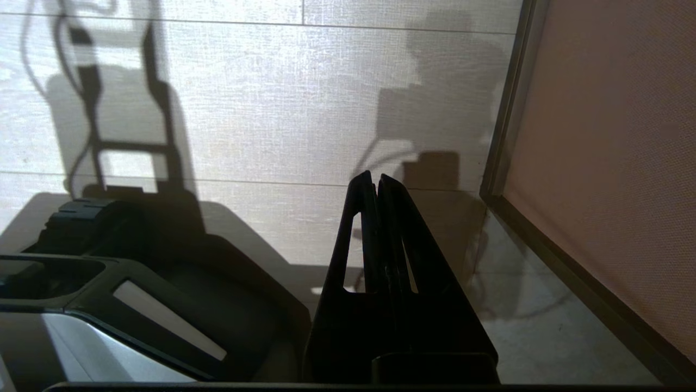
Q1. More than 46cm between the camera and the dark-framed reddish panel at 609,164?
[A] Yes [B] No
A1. B

